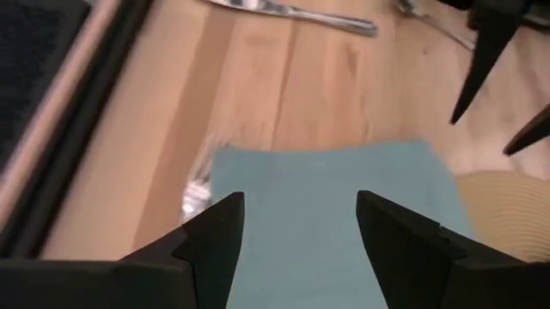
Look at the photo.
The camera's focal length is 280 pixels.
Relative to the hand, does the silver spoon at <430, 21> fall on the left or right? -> right
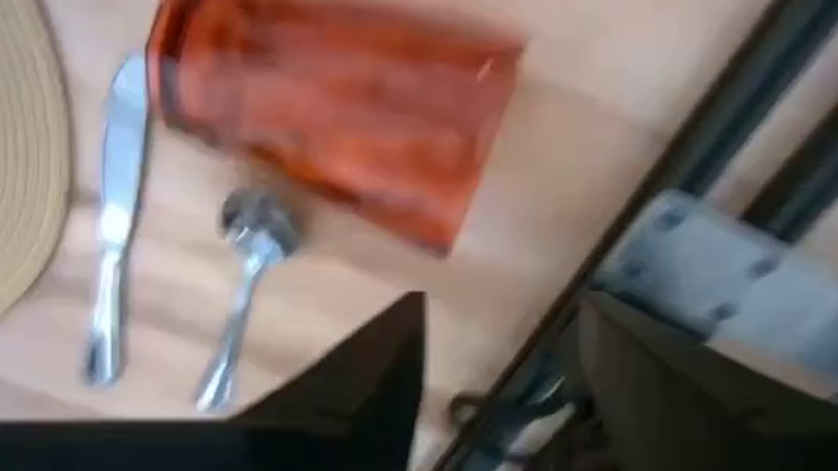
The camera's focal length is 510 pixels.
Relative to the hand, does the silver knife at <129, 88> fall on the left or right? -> left
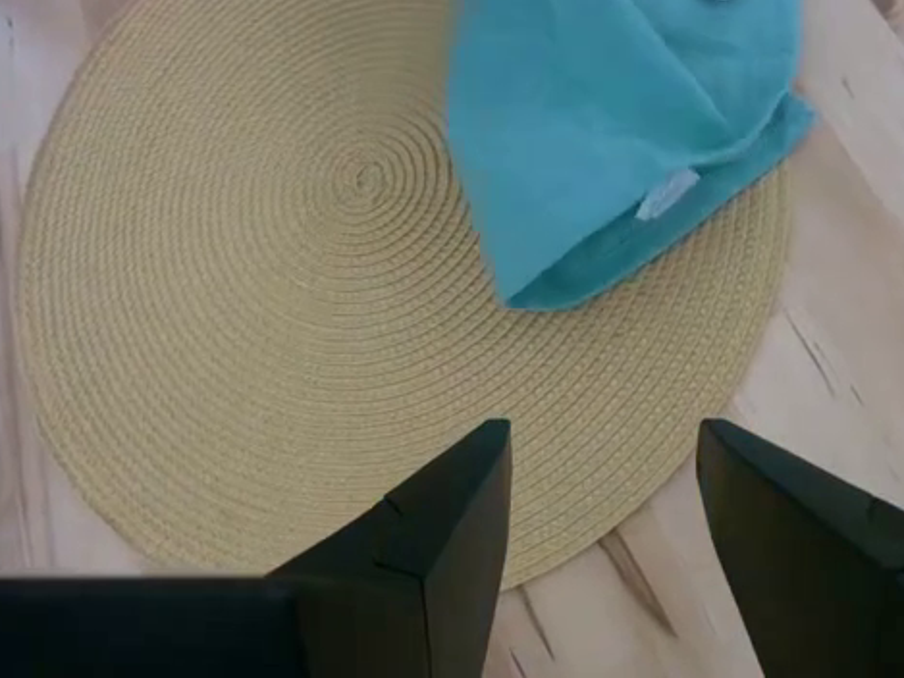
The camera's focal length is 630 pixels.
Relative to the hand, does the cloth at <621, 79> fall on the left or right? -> right
